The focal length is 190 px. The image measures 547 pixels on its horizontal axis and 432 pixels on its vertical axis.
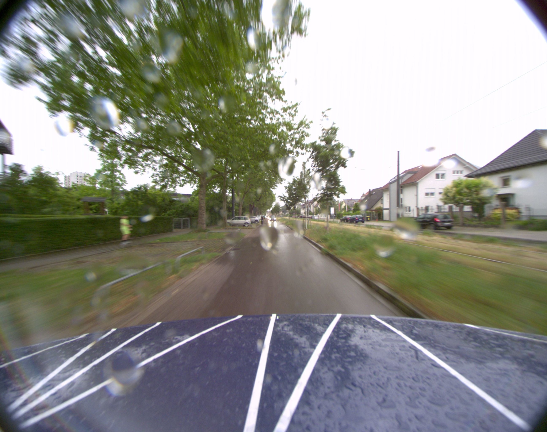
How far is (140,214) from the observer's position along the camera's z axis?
15617 millimetres

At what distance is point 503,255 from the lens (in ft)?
25.0

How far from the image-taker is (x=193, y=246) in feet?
35.8

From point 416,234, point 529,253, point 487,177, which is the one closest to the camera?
point 529,253

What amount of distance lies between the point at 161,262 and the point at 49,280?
2.77 metres

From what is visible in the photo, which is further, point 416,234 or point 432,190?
point 432,190

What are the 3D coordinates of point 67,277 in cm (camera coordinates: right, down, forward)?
(-538, 154, 498)

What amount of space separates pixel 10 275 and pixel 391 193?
4481 cm

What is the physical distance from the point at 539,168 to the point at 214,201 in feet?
129

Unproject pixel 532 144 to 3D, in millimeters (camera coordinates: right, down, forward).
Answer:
(28967, -8286, 21564)

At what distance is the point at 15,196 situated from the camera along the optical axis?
9.90 m

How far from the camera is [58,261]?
708cm

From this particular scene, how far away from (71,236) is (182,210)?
14442 mm

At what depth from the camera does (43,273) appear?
18.9 feet

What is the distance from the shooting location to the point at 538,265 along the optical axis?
5.76 meters

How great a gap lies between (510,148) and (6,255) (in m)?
43.2

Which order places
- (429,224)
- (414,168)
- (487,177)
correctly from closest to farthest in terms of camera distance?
1. (429,224)
2. (487,177)
3. (414,168)

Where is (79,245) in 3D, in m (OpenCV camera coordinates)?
(-9.54, 1.31, 9.42)

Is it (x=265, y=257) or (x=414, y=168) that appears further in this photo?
(x=414, y=168)

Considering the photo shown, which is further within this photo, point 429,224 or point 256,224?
point 256,224

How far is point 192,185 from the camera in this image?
1043 inches

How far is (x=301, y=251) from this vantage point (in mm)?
8806

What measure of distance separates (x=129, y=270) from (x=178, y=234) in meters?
11.3
